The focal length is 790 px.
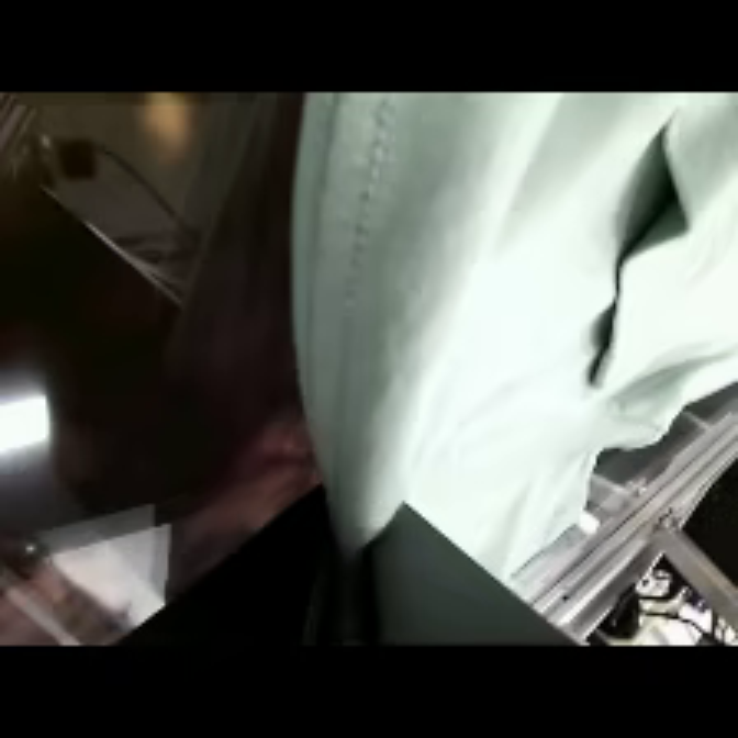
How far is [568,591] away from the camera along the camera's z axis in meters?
0.552

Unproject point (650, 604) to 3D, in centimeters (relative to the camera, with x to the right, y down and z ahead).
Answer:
(28.2, 20.5, 72.8)

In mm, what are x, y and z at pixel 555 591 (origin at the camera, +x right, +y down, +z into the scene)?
(143, 142, 534)

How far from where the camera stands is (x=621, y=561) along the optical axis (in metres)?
0.584

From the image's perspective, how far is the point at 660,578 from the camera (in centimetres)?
72.2

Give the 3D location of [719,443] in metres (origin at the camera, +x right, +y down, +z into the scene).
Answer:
(0.321, 0.052, 0.675)

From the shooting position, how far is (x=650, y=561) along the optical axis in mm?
627

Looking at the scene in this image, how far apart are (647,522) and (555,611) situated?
0.121m

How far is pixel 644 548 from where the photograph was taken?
0.611 meters

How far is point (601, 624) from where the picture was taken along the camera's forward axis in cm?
73.3

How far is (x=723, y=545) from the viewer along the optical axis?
73.8cm

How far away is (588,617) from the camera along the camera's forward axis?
0.657 metres

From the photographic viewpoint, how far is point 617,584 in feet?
2.090
